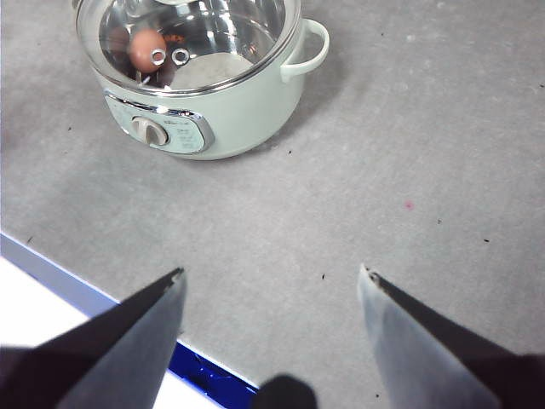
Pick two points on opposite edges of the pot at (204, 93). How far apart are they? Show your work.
Actual size ≈ 21.9 cm
Edges: (98, 80), (303, 80)
Size in the image = 303 − 98 = 205 px
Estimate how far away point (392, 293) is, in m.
0.111
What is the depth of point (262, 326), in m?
0.399
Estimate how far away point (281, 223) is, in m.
0.446
